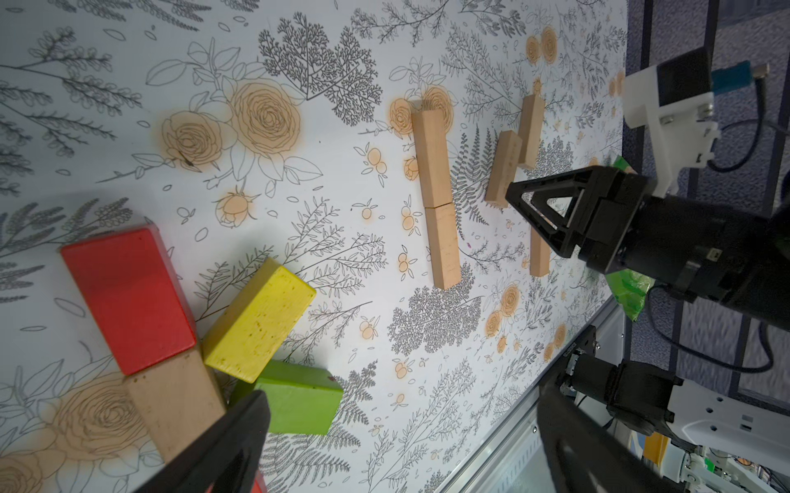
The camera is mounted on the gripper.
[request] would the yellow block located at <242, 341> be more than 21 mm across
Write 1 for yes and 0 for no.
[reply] 1
